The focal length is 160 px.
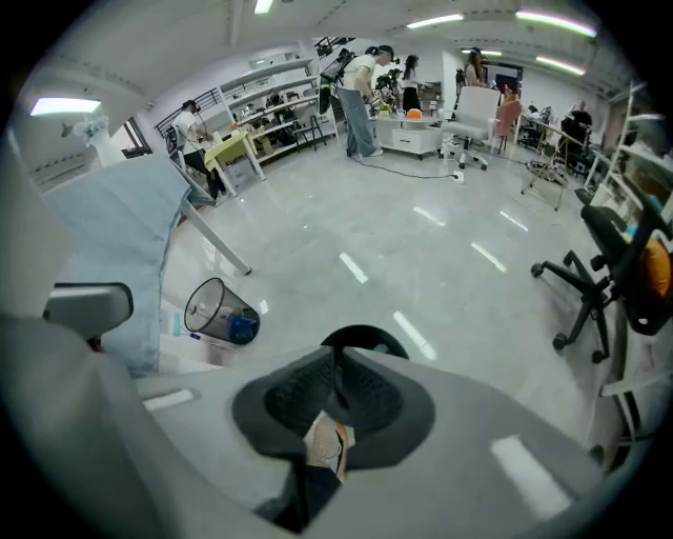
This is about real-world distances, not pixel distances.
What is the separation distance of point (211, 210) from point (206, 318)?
2393 mm

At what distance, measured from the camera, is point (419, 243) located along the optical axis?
781 millimetres

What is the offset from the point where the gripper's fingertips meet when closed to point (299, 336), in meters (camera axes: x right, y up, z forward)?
(-0.156, -0.233, 0.531)

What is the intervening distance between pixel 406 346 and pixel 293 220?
1.105 meters

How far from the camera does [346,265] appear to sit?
80.5cm

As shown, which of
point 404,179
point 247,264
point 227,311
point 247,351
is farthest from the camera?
point 404,179

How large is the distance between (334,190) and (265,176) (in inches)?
66.28

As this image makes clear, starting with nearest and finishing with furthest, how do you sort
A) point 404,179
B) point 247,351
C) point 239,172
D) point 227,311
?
point 227,311 → point 247,351 → point 404,179 → point 239,172

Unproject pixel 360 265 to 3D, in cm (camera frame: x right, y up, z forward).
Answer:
(11.4, 1.7, 78.5)

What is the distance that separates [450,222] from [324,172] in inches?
58.50

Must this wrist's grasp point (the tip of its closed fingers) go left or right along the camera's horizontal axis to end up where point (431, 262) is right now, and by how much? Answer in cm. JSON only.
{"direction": "right", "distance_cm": 46.2}

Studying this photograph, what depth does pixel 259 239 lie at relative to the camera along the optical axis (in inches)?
45.00

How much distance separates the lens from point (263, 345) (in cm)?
64.0

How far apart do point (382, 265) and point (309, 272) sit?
1.230 feet

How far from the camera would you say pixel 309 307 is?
2.324ft

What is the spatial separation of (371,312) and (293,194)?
1394mm

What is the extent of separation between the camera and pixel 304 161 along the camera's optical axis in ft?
7.291

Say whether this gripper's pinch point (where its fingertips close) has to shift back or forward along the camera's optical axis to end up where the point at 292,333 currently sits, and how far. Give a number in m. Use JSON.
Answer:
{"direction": "forward", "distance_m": 0.545}

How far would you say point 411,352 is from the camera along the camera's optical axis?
0.506 m

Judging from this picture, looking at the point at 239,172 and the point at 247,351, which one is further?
the point at 239,172

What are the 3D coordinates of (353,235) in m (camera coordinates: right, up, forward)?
(0.098, 0.202, 0.927)

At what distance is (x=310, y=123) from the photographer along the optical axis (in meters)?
2.470

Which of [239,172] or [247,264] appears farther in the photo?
[239,172]

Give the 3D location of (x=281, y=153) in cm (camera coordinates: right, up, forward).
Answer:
(-126.7, 262.7, 301.2)

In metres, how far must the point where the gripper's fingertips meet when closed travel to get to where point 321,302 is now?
0.616

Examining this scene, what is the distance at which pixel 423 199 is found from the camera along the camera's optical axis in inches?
39.37

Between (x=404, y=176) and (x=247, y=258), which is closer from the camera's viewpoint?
(x=247, y=258)
